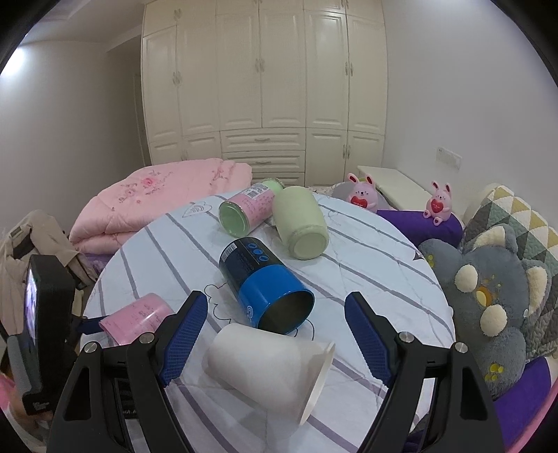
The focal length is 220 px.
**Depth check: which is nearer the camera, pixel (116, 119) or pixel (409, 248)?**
The nearer one is pixel (409, 248).

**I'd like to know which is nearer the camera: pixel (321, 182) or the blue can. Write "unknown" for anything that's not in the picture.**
The blue can is nearer.

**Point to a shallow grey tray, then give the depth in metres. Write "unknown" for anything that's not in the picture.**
unknown

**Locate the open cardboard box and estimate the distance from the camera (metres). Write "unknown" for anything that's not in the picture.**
unknown

